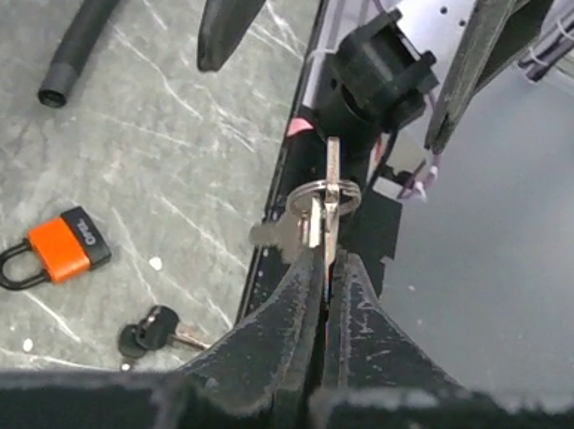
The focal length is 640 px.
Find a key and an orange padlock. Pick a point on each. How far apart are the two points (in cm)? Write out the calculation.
Key: at (144, 337), depth ≈ 45.5 cm
Orange padlock: at (66, 241), depth ≈ 45.2 cm
Gap across the image ≈ 8.8 cm
Depth gap = 45.5 − 45.2 = 0.3 cm
Total distance = √(gap across the image² + depth gap²) = √(8.8² + 0.3²) = 8.8 cm
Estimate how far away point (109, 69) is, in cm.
56.4
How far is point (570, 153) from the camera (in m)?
0.83
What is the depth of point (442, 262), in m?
0.64
